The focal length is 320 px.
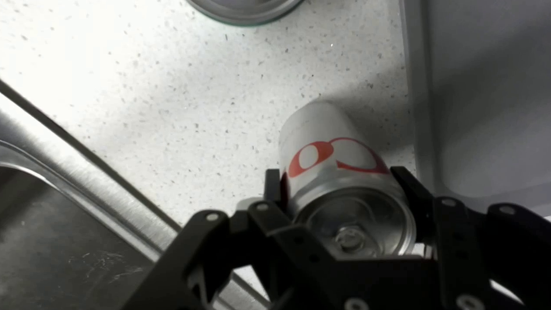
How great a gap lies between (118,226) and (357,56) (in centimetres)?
22.7

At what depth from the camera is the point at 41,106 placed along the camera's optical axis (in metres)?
0.224

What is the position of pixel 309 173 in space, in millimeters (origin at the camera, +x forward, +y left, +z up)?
(138, -15, -8)

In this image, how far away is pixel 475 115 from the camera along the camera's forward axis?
0.739 ft

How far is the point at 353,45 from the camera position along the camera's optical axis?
20.5 centimetres

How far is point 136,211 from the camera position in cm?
25.8

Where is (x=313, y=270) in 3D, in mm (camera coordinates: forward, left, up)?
(84, -10, -30)

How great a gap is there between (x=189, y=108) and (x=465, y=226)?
7.12 inches

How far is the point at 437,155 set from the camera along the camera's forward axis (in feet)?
0.776

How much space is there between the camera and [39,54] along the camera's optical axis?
0.212 m

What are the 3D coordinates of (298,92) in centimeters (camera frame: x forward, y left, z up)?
(21.8, -1.5, 4.2)

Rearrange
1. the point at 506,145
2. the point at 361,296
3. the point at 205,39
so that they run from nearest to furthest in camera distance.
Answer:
the point at 361,296 → the point at 205,39 → the point at 506,145

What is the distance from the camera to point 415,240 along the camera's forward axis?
13.8 cm

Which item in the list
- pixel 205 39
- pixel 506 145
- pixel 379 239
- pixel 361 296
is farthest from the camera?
pixel 506 145

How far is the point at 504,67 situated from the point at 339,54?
11.1cm

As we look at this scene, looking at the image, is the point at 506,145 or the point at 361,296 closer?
the point at 361,296

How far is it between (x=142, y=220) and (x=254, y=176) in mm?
101

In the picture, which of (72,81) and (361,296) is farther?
(72,81)

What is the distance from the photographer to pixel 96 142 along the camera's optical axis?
0.771 ft

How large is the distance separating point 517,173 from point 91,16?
321mm

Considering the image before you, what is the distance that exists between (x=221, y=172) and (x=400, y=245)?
0.477 ft

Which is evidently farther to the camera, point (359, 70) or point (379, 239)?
point (359, 70)

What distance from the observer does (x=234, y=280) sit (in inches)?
11.09
